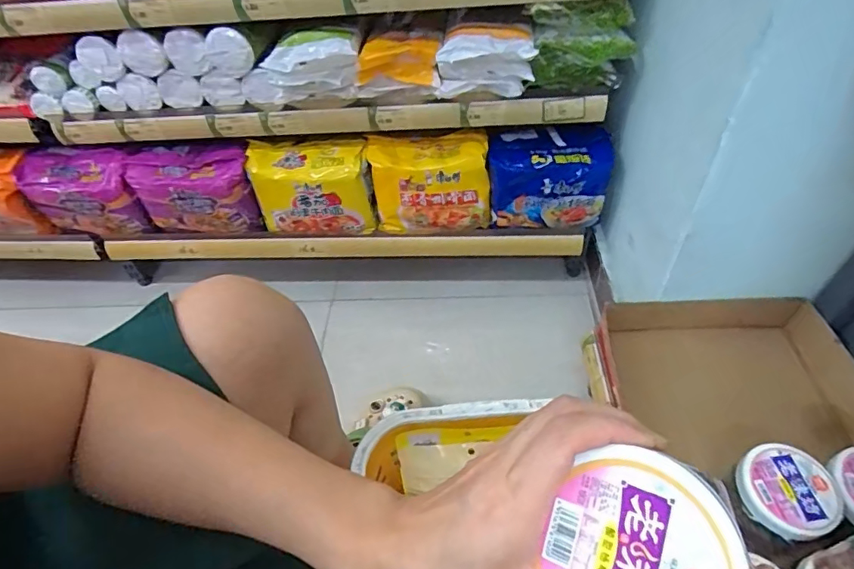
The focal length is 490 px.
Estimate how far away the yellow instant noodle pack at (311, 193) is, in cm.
85.9
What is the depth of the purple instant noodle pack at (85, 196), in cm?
88.2
